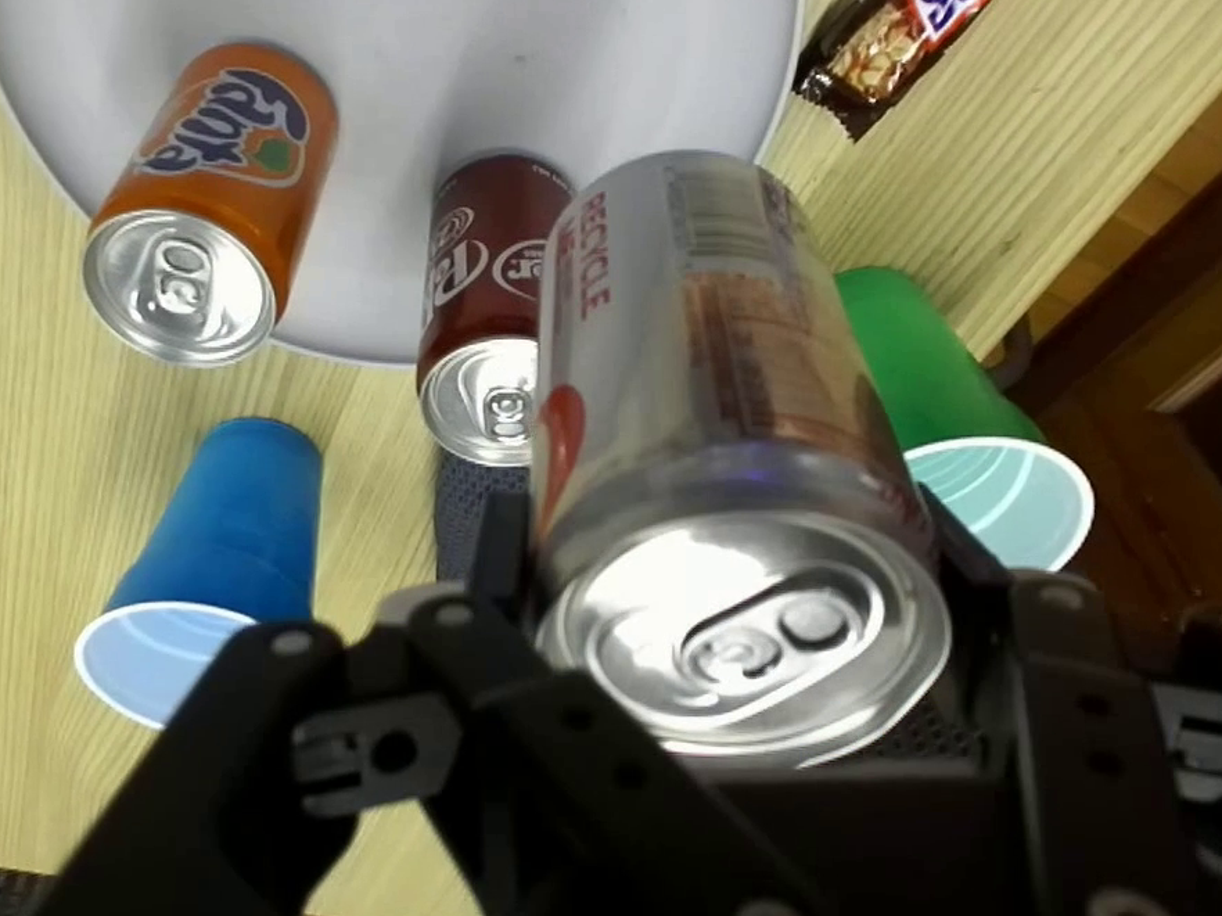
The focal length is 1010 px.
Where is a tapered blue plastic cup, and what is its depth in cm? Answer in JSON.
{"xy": [222, 573], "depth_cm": 38.0}
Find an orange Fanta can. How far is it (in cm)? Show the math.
Position in the image: (204, 219)
Endpoints: (135, 153), (299, 253)
Apparent size = sqrt((299 - 135)**2 + (253 - 153)**2) = 192 px
True size ~ 5.2 cm
Distance = focal length * true size / apparent size = 1010 * 5.2 / 192 = 27.4 cm
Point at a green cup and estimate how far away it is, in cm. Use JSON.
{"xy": [1010, 485], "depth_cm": 36.1}
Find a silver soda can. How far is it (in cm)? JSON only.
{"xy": [733, 531], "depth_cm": 12.8}
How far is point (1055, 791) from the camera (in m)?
0.081
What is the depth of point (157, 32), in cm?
33.7
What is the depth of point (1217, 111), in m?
1.087
